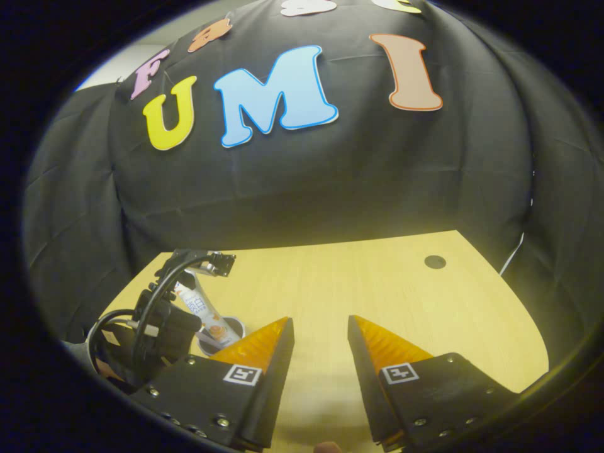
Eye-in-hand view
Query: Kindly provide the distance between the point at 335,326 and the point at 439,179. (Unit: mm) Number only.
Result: 445
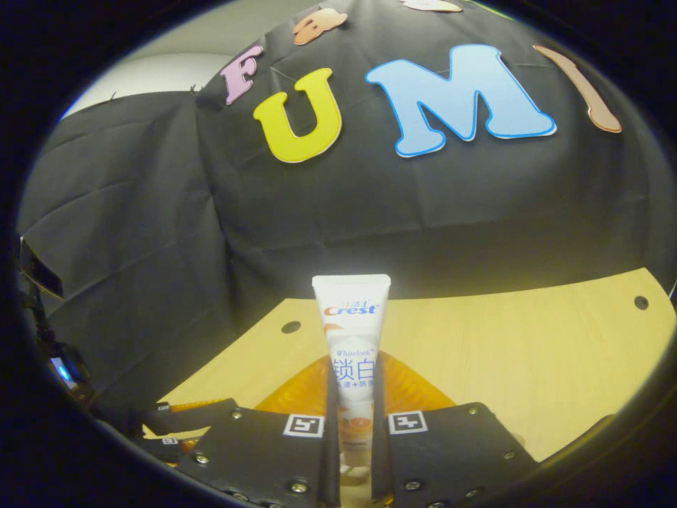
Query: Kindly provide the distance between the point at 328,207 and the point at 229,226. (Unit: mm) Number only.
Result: 502
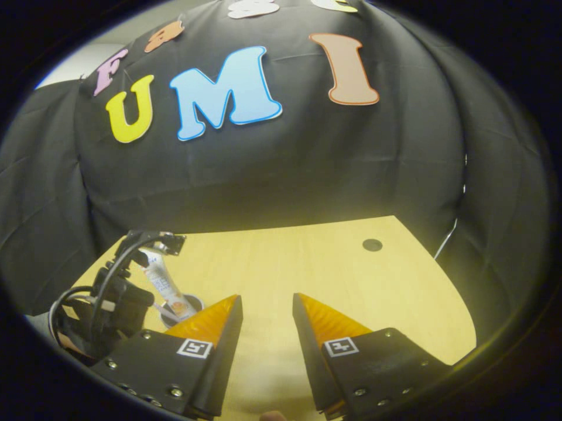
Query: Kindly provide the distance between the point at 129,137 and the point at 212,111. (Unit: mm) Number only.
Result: 397
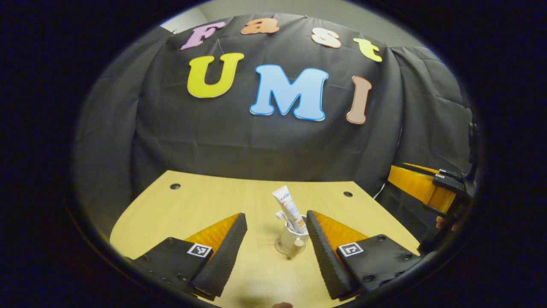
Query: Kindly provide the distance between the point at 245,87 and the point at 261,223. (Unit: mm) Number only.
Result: 642
